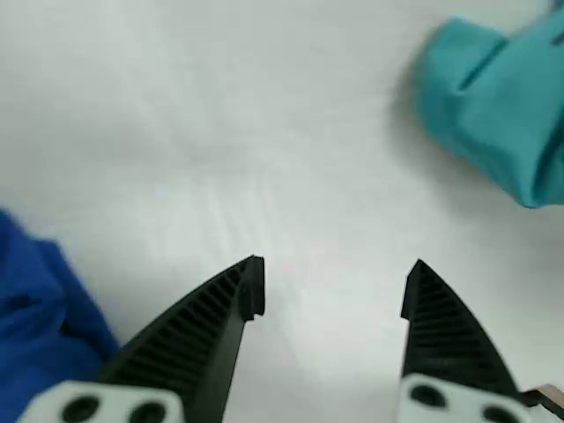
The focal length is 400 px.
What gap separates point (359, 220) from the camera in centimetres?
20.3

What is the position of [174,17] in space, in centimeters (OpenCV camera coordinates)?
(-4.5, -8.0, 16.5)

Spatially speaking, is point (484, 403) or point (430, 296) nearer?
point (484, 403)

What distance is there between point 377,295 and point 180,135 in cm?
13.5

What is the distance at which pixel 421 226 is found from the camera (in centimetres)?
20.4

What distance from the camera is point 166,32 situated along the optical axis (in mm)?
167

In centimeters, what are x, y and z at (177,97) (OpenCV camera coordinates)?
(-4.6, -5.1, 17.7)

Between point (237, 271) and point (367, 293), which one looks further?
point (367, 293)

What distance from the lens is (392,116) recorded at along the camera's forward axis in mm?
181

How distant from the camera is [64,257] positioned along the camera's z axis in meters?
0.209

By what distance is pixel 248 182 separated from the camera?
7.63 inches

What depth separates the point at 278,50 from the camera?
16.9 centimetres

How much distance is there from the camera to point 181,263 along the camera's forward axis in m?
0.212

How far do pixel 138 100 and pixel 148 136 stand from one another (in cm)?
1.6

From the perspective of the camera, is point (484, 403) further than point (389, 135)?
No

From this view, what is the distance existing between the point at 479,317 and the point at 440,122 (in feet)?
0.393

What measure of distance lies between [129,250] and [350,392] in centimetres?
16.1

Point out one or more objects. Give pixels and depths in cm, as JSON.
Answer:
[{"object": "blue shirt", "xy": [35, 308], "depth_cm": 18.9}]
